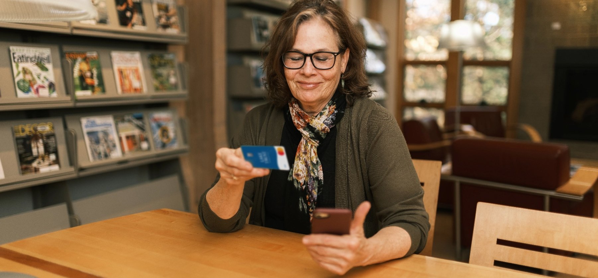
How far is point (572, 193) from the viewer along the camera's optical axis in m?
2.49

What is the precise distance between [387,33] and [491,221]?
624cm

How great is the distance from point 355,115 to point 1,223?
1852mm

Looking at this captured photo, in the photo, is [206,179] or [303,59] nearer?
[303,59]

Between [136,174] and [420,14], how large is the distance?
549 cm

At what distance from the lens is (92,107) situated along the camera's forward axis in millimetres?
2869

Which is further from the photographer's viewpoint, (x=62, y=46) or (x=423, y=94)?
(x=423, y=94)

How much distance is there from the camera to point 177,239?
1323 mm

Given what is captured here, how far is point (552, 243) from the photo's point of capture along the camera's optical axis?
1.19 m

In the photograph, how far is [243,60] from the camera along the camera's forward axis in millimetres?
3898

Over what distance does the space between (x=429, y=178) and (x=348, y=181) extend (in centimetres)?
37

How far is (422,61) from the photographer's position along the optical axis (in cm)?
711

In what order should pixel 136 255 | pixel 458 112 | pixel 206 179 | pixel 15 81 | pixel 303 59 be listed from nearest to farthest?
pixel 136 255 → pixel 303 59 → pixel 15 81 → pixel 206 179 → pixel 458 112

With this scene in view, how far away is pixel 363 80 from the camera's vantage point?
160 cm

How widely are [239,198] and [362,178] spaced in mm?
411

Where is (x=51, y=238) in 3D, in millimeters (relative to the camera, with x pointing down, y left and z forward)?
(298, 738, 1320)

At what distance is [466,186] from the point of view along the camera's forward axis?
3.05 m

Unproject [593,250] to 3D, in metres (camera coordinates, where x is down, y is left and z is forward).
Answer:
(0.29, -0.76, 1.15)

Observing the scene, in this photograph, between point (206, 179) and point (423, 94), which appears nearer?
point (206, 179)

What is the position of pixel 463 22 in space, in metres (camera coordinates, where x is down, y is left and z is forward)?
(-1.26, -1.79, 4.80)

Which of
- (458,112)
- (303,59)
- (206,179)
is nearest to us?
(303,59)

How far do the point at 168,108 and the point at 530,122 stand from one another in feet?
17.5

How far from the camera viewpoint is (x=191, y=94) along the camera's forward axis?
369cm
